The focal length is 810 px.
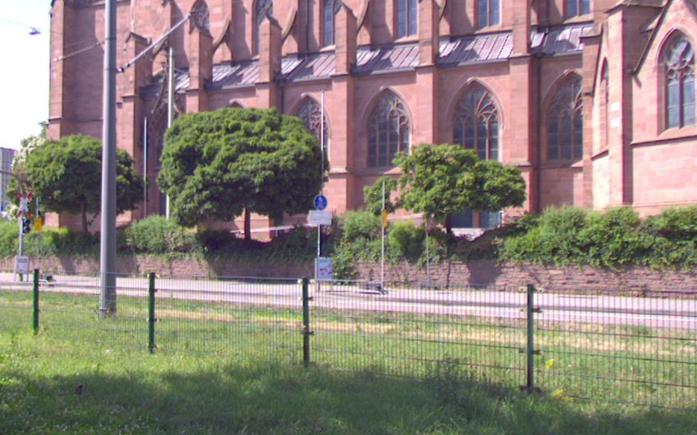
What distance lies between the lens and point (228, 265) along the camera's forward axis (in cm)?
3751

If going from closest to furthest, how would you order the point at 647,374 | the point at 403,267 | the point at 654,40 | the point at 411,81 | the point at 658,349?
the point at 647,374 → the point at 658,349 → the point at 403,267 → the point at 654,40 → the point at 411,81

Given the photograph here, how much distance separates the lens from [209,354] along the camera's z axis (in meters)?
10.5

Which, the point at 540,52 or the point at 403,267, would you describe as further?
the point at 540,52

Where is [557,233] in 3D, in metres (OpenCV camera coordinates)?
(7.25, 0.57, 30.11)

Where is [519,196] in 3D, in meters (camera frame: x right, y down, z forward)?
(6.17, -0.74, 31.19)

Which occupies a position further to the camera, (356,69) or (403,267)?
(356,69)

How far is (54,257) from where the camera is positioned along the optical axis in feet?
144

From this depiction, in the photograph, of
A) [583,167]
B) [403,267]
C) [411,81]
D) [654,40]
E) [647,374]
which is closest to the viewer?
[647,374]

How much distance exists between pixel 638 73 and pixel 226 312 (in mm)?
23348

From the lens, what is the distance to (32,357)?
10096 mm

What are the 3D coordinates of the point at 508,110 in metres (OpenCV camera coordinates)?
(8.44, -5.61, 45.86)

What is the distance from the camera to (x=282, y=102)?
165 feet

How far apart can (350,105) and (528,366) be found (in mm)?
39260

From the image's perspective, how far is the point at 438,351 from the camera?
12098 millimetres

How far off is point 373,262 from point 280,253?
15.4 ft

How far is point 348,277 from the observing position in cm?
3410

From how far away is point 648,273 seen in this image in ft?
93.4

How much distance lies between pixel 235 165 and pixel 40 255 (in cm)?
1656

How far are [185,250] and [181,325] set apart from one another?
23936mm

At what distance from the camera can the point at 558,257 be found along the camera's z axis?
98.1ft

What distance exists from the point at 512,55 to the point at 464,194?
52.9 feet

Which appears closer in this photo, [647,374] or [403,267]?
[647,374]
